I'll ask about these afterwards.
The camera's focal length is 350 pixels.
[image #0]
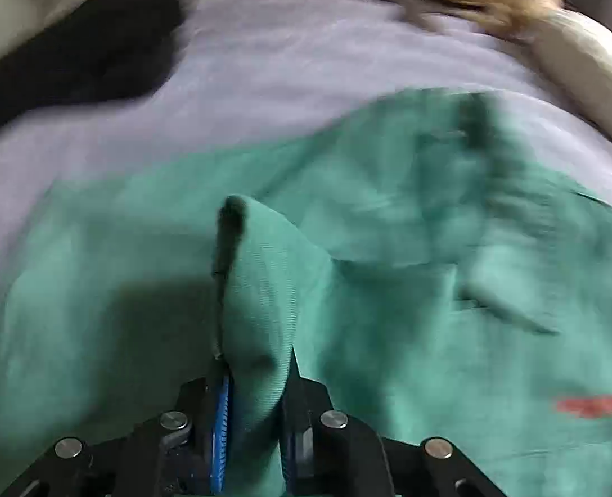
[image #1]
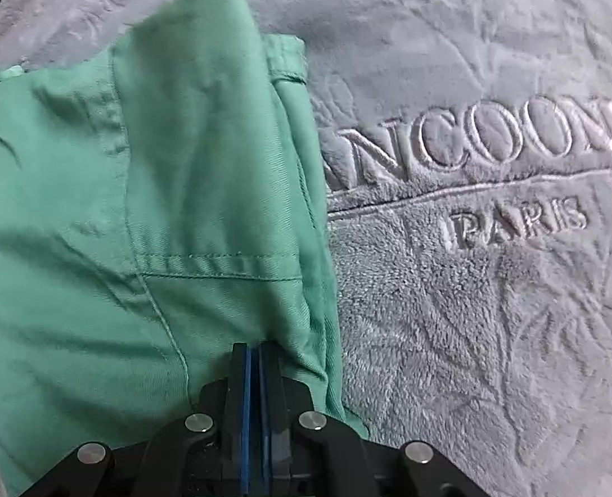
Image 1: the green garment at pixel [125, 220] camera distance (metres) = 0.131
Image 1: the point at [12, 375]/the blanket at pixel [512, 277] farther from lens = point at [12, 375]
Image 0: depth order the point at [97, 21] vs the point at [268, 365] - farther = point at [97, 21]
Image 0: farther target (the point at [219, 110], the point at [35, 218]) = point at [219, 110]
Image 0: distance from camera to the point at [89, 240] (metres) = 0.198
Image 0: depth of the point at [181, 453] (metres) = 0.065
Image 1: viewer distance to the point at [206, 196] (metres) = 0.120
